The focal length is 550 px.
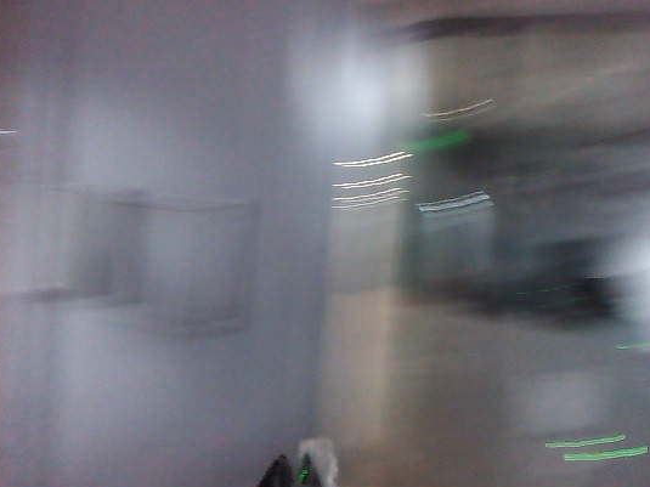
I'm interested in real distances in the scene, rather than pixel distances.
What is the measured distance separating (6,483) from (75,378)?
10.7cm

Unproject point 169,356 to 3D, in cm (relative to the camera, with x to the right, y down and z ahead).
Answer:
(-11.7, 8.5, 42.2)

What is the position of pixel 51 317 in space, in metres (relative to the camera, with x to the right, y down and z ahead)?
(-0.214, 0.058, 0.444)

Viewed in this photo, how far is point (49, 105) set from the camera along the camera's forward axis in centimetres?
45.1

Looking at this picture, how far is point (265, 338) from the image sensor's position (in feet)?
1.441

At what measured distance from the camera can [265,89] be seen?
457 mm

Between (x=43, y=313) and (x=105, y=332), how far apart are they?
0.056m

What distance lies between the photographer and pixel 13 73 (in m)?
0.457

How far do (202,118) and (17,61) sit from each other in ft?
0.517

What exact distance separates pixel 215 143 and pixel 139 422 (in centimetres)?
22.0

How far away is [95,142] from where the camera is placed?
0.440m

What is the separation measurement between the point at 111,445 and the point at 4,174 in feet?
0.755

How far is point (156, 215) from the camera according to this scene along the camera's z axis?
16.64 inches

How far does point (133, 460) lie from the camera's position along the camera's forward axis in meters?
0.423

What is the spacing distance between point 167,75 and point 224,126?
57 mm

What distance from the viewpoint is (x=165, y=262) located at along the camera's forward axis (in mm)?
421

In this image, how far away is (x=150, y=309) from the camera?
16.58 inches

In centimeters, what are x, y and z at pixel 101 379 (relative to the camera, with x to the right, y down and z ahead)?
(-17.2, 10.5, 43.4)
